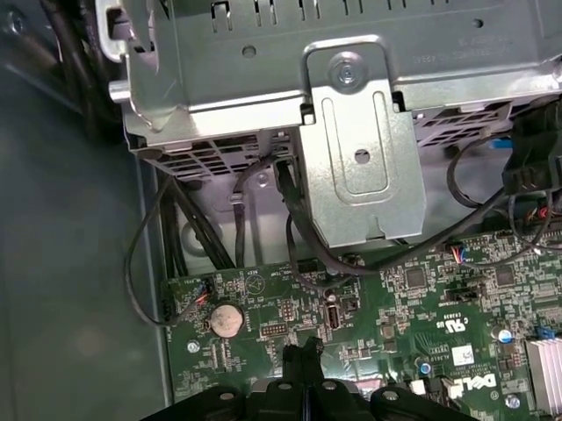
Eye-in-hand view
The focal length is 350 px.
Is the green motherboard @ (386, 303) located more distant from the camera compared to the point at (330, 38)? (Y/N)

Y

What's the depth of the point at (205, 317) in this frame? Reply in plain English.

From the lens, the point at (205, 317) is about 22.1 cm away.

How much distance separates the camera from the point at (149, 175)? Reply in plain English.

The point at (149, 175) lies at roughly 22.6 cm from the camera.

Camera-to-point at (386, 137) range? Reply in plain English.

The camera is separated from the point at (386, 137) by 14.6 cm.

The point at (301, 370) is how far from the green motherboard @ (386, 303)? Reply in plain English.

The green motherboard @ (386, 303) and the point at (301, 370) sit about 11.6 cm from each other.

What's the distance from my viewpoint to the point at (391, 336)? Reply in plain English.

The distance from the camera to the point at (391, 336) is 22.1 cm.

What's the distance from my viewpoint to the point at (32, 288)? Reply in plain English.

The distance from the camera to the point at (32, 288) is 11.3 cm.

